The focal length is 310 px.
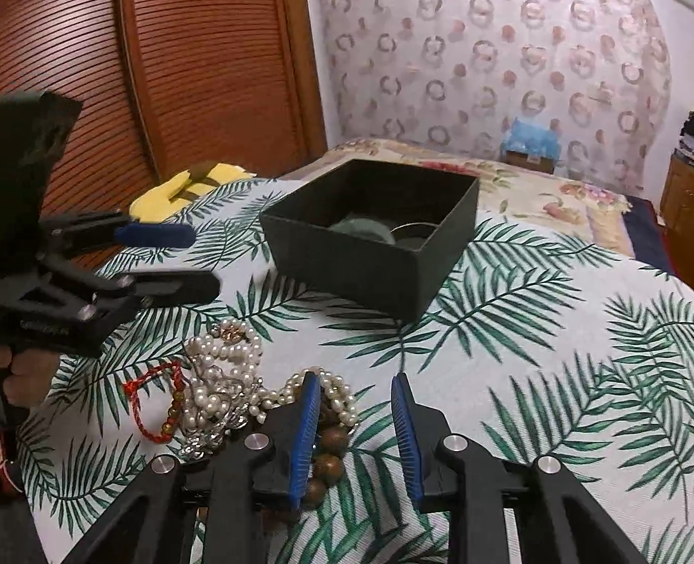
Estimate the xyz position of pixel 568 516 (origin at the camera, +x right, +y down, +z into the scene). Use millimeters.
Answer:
(51, 53, 42)

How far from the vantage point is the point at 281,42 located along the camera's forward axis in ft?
3.386

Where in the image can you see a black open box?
(372,231)

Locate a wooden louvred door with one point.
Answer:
(128, 74)

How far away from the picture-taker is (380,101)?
1.949 metres

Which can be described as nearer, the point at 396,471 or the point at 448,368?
the point at 396,471

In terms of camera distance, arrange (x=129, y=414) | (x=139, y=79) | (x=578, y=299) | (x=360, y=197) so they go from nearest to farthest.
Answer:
(x=129, y=414) < (x=578, y=299) < (x=360, y=197) < (x=139, y=79)

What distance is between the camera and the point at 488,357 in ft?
0.546

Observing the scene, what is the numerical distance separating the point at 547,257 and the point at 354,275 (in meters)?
0.170

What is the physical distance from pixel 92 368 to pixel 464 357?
29.7 cm

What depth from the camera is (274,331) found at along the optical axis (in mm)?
208

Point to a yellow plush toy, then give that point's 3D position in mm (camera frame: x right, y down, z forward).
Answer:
(189, 186), at (-399, -247, 699)

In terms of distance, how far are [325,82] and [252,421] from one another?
2.429 metres

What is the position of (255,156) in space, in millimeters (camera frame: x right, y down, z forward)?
(-365, -506, 1152)

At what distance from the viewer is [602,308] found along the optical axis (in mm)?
177

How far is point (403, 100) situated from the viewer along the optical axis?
186.4 cm

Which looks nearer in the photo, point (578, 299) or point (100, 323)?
point (100, 323)

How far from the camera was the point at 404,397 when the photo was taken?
3.93 inches

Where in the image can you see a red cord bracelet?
[153,405]

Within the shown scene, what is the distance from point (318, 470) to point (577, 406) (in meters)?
0.143

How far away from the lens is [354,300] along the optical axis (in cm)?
21.6
